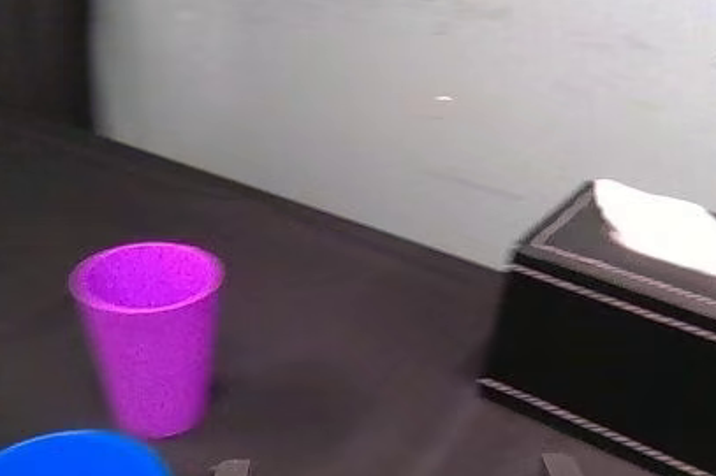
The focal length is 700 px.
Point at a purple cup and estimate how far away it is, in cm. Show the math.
Location: (155, 283)
Endpoints: (146, 243), (146, 436)
Apparent span = 436 - 243 = 193 px
Real span ≈ 9.6 cm
Depth = focal length · real span / apparent span = 700 · 9.6 / 193 = 34.8 cm
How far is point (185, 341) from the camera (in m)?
0.312
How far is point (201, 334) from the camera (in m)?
0.320
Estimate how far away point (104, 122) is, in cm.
112.2
